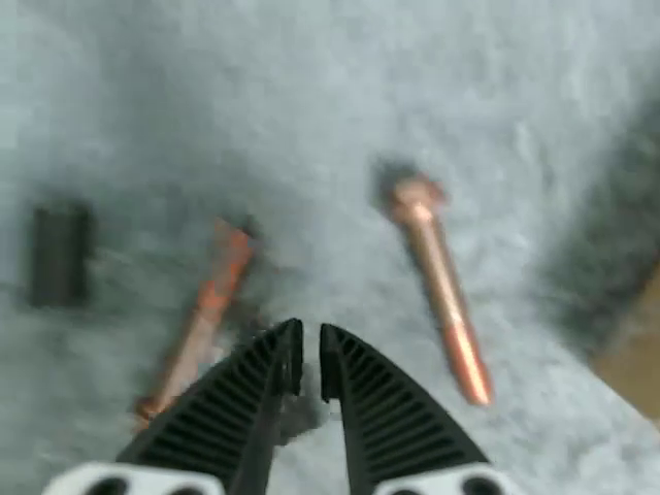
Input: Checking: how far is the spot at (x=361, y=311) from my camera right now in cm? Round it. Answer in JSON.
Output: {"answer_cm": 15}
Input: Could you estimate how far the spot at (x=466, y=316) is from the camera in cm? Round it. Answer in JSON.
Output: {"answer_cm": 14}
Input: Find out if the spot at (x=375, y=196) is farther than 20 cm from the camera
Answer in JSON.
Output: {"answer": false}
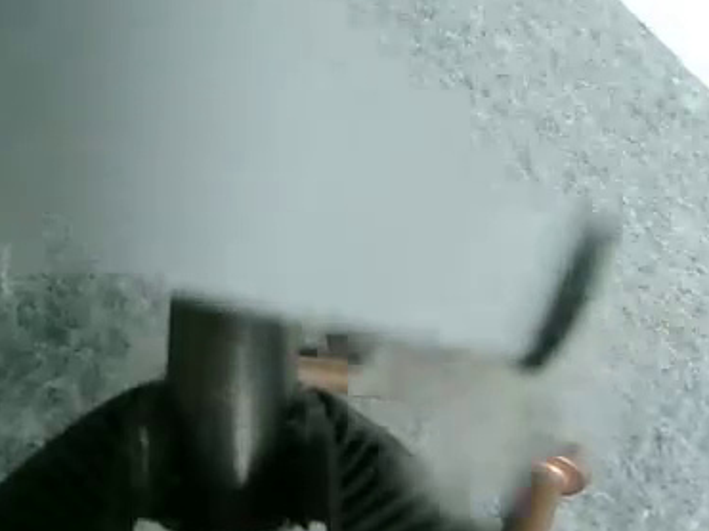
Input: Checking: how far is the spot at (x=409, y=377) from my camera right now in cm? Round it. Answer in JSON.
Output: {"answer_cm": 24}
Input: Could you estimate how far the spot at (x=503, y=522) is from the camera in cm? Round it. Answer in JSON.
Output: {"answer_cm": 23}
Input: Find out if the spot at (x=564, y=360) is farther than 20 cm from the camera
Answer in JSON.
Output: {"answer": true}
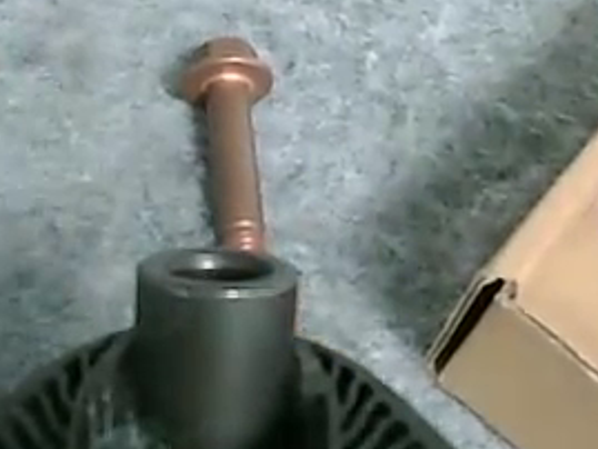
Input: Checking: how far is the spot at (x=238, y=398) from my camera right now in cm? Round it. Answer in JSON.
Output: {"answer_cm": 12}
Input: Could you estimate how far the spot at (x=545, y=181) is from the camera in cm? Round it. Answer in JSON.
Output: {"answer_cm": 23}
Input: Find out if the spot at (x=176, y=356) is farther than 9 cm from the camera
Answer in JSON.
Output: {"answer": true}
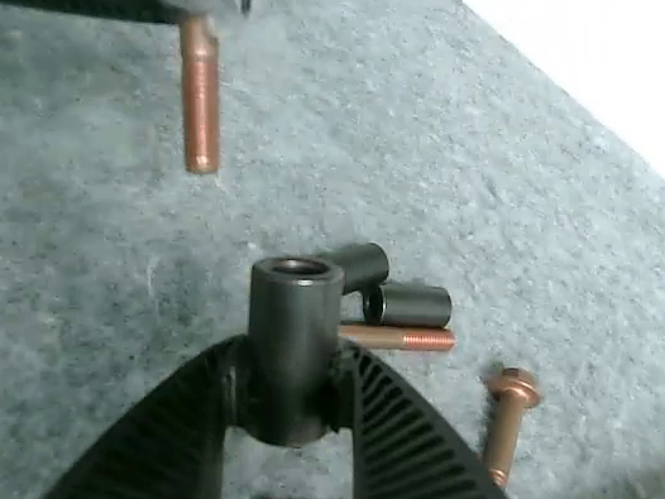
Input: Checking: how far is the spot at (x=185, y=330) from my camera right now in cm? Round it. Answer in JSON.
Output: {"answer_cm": 20}
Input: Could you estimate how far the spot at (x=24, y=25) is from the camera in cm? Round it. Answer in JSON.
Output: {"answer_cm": 24}
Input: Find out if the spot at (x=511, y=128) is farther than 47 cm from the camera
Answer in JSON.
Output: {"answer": false}
